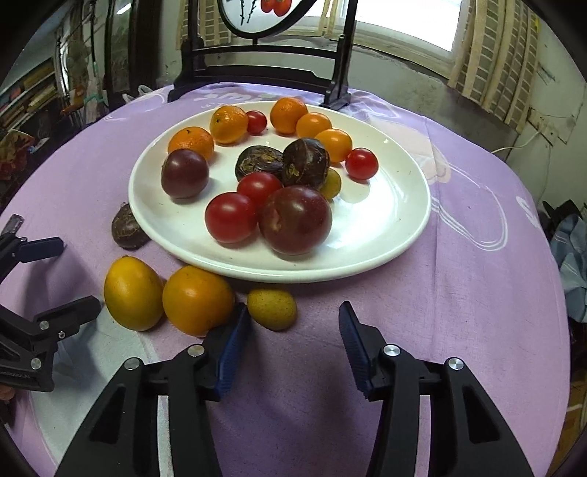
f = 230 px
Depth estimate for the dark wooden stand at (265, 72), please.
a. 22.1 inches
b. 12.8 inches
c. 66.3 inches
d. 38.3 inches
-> b
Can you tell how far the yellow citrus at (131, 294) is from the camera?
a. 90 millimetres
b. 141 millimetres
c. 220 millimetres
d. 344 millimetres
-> a
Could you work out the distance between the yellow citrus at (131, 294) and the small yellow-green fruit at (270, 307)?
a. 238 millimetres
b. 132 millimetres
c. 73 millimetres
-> c
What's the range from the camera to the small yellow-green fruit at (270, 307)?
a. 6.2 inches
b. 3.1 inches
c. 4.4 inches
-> c
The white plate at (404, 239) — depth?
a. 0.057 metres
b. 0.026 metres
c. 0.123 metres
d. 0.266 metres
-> c
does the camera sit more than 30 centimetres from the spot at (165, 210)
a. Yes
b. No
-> b
